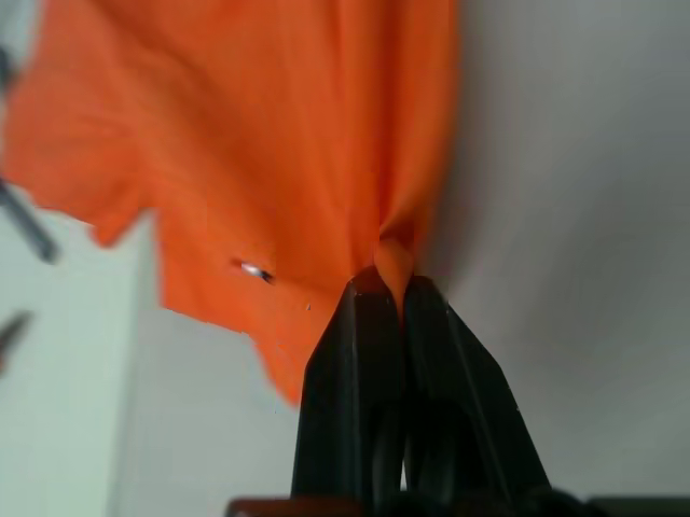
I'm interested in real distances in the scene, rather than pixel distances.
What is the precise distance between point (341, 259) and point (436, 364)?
0.050 m

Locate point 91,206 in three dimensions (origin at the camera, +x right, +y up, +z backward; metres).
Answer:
(-0.156, 0.034, -0.257)

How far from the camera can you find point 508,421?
0.061 metres

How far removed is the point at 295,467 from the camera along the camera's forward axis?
0.056m

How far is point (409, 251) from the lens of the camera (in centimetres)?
9.6

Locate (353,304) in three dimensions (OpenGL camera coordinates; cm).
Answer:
(0.1, -0.8, -7.5)

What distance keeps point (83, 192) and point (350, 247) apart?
0.755ft

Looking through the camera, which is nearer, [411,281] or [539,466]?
[539,466]

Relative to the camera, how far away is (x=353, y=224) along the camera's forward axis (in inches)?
3.80

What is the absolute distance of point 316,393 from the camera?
63mm

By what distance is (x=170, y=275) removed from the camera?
0.210 metres

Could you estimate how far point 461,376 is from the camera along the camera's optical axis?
6.4 centimetres

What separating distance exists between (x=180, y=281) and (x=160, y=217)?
3.3 centimetres

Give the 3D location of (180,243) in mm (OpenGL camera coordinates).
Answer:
(-75, 8, -193)

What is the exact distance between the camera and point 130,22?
0.216 meters

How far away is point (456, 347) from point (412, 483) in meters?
0.024

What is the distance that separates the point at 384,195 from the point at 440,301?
0.032 metres

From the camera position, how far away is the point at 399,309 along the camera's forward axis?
0.247 feet

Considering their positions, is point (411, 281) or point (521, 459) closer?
point (521, 459)

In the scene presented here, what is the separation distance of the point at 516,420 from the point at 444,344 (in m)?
0.015
